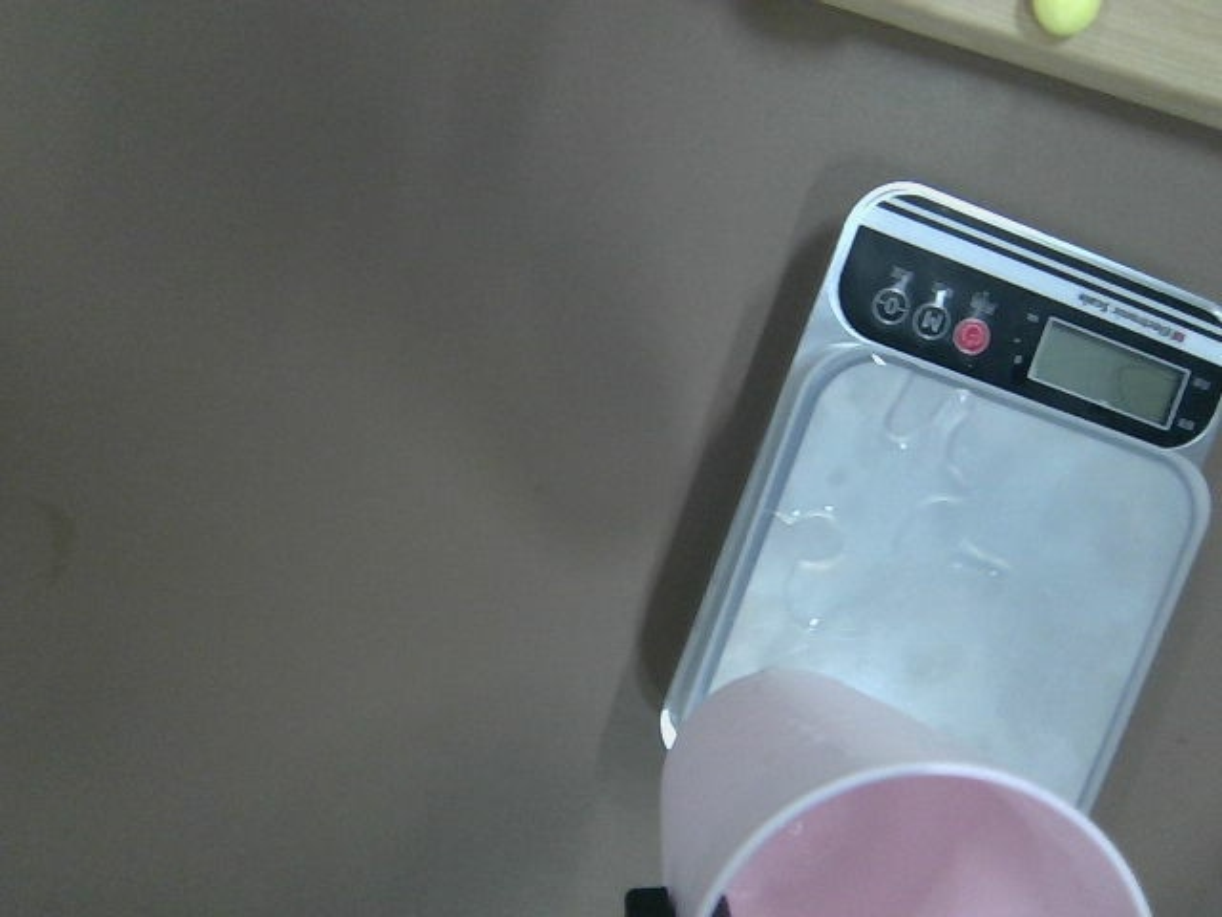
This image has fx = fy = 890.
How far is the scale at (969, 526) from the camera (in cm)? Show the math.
Real size ≈ 14.5 cm
Edge pixels: (759, 452), (1171, 607)
Size in the image = √((1171 - 759)² + (607 - 452)²) = 440 px
Distance from the camera = focal length × real size / size in the image = 890 × 14.5 / 440 = 29.3 cm
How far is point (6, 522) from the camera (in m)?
0.291
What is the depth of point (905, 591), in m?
0.279
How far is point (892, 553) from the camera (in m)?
0.278
